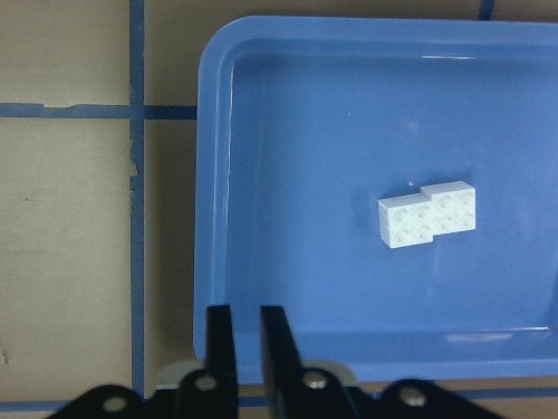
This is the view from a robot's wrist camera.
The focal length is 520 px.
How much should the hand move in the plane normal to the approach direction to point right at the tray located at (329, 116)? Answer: Right: 75 millimeters, up: 59 millimeters.
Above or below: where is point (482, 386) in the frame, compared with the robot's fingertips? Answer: Below.
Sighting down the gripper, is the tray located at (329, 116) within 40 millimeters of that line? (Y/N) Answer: N.
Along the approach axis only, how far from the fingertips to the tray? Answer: 219 millimeters.
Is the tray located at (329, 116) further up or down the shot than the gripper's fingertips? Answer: Up.
